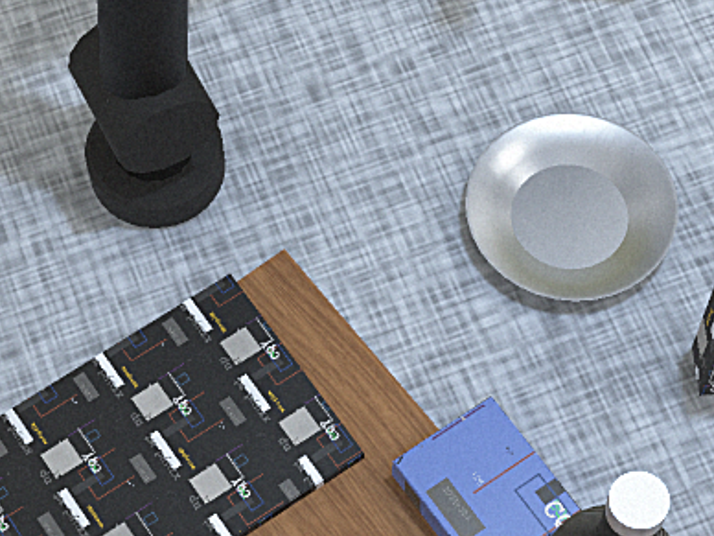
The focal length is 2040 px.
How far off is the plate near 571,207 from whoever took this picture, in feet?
4.6
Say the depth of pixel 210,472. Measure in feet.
4.3
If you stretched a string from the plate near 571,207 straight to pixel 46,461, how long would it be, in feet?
1.3
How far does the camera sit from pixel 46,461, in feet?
4.3
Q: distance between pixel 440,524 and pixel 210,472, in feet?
0.5
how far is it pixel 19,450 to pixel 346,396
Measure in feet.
0.7
